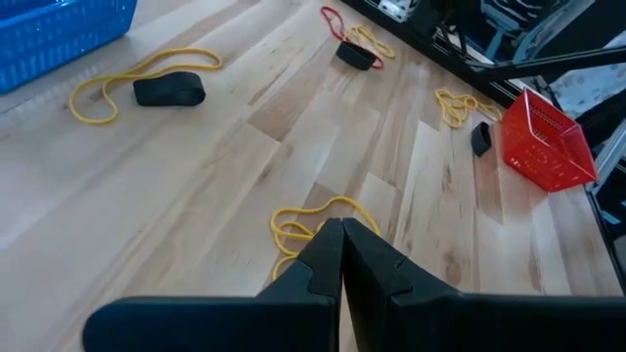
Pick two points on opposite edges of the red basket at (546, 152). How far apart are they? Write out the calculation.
Physical span ≈ 15.1 cm
Edge pixels: (504, 115), (591, 180)
Span in the image = √((591 − 504)² + (180 − 115)²) = 109 px
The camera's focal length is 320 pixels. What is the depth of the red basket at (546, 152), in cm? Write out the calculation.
Depth = focal length × physical span / span in the image = 320 × 15.1 / 109 = 44.3 cm
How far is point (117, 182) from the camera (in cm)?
21.3
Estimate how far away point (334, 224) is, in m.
0.10
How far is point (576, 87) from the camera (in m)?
2.96
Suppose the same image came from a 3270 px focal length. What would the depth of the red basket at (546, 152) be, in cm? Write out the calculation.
Depth = focal length × physical span / span in the image = 3270 × 15.1 / 109 = 453.0 cm
